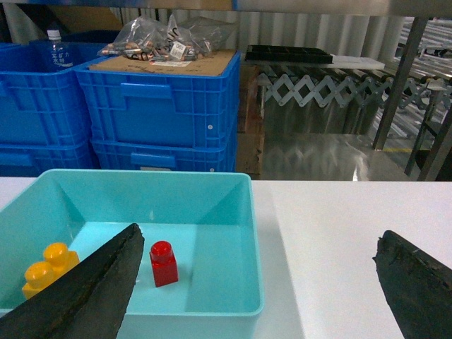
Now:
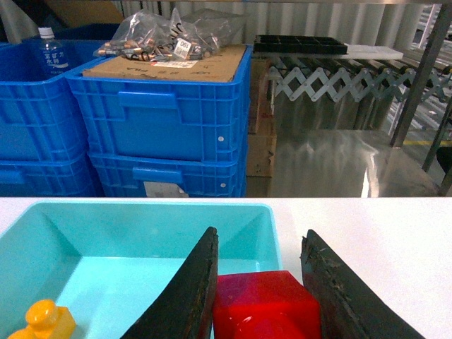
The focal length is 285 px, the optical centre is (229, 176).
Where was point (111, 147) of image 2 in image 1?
[112, 135]
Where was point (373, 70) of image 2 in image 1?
[357, 79]
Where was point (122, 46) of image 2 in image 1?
[124, 47]
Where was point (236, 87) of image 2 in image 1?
[223, 81]
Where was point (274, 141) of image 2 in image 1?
[262, 140]
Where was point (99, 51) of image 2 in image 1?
[102, 51]
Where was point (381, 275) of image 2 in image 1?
[345, 239]
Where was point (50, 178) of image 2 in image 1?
[55, 161]
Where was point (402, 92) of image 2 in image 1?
[384, 100]
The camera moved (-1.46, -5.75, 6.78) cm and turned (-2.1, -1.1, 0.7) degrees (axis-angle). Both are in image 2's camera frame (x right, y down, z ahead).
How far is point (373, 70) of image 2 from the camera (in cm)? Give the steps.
In image 1: (357, 79)
Lens distortion: small
Corrected for the turn = (357, 79) rotated by (2.1, 1.1, -0.7) degrees = (364, 65)
Disparity in x = 364 - 373 = -9 px, too small to triangulate
Depth ≈ 137.2 cm
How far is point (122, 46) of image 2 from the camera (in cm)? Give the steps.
In image 1: (124, 47)
Lens distortion: small
Corrected for the turn = (124, 47) rotated by (2.1, 1.1, -0.7) degrees = (127, 36)
Disparity in y = 36 - 46 = -10 px
Pixels from centre = 36 - 176 = -140 px
Depth = (focal length * move down - pixels from centre * move ahead) / disparity = (285 * (-5.75) - (-140) * 6.78) / (-10) = (-1638.75 - (-949.2)) / (-10) = -689.55 / (-10) = 69.0 cm
